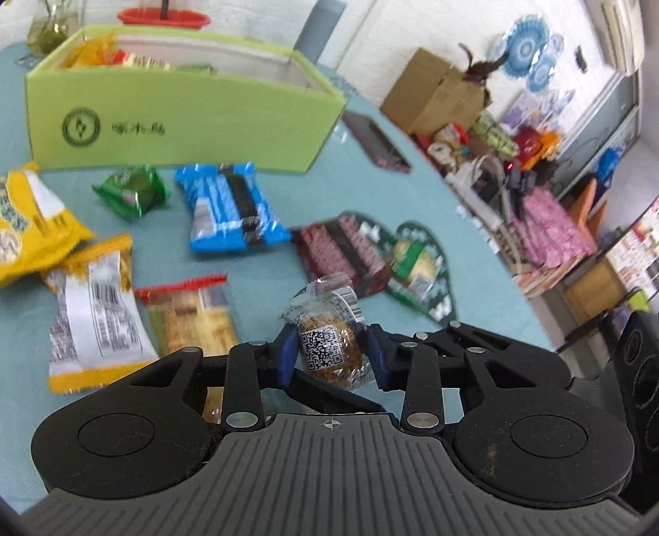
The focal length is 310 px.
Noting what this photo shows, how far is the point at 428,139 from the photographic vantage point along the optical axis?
0.854m

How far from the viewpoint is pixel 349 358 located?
13.0 centimetres

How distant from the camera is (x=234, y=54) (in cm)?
30.0

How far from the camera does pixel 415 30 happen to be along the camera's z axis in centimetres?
68.5

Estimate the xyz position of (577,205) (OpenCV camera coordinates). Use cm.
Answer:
(219.3, -48.1, 210.9)

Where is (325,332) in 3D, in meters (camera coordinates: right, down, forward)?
(-0.004, 0.032, 0.130)

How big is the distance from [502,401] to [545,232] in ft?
4.341

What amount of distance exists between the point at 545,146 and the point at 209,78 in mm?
1733

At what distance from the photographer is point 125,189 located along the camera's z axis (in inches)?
6.53

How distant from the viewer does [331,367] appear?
0.421 feet

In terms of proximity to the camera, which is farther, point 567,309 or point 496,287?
point 567,309

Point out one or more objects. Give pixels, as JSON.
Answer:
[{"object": "yellow packet", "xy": [24, 222]}]

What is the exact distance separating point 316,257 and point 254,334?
0.235 ft

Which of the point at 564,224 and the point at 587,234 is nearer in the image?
the point at 564,224

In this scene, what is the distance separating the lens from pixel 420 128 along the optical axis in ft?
2.722

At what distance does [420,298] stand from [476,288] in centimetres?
11.3

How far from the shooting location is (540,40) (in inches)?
31.44

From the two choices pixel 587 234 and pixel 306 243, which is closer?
pixel 306 243
